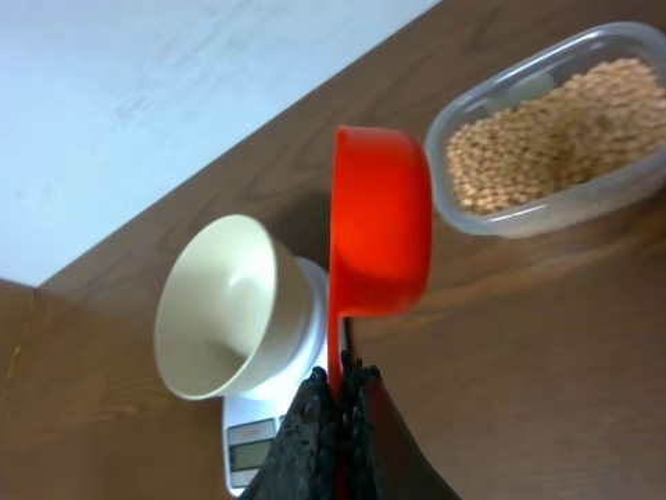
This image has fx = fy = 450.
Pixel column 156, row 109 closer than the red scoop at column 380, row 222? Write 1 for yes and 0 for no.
0
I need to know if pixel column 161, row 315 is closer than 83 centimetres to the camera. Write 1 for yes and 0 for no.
1
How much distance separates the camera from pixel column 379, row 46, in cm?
53.7 centimetres
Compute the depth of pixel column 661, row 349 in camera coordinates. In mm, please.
273 millimetres
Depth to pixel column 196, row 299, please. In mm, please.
472 millimetres
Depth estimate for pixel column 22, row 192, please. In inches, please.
28.6 inches
